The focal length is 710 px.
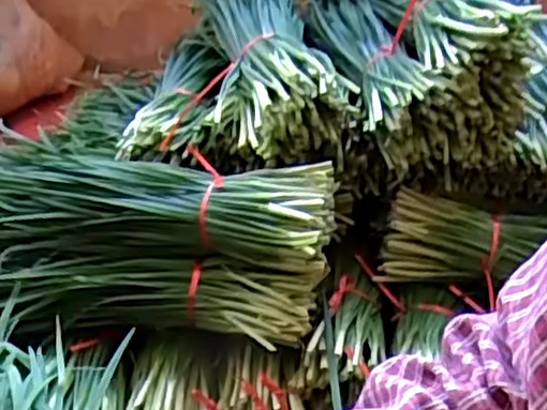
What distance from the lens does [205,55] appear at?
0.939 m

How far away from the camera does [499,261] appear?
2.511 ft

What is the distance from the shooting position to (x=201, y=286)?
0.724 metres

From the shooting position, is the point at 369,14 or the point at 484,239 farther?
the point at 369,14

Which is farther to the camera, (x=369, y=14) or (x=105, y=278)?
(x=369, y=14)

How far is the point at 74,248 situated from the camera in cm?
73.9

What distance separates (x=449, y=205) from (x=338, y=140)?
15.1 centimetres

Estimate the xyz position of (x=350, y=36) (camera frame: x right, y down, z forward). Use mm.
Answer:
(92, -201, 871)

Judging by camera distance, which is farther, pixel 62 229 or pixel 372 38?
pixel 372 38

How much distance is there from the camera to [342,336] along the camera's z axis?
0.698 meters

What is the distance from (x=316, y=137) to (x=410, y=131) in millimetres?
95

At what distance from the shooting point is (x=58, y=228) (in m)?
0.739

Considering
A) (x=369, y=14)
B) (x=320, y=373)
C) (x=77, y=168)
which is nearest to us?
(x=320, y=373)

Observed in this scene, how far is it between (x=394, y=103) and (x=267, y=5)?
221 mm

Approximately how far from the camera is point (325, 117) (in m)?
0.754

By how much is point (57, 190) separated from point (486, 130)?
450 millimetres

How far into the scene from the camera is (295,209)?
0.683 meters

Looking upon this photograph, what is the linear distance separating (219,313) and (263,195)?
0.128m

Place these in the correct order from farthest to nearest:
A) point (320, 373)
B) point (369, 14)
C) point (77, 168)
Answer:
1. point (369, 14)
2. point (77, 168)
3. point (320, 373)

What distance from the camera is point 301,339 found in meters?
0.706

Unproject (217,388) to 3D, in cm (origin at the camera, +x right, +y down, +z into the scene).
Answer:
(-6.1, 19.8, 75.5)

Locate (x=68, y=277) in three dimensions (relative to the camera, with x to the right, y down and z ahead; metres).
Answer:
(-0.209, 0.074, 0.720)

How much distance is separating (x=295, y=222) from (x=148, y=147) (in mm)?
217
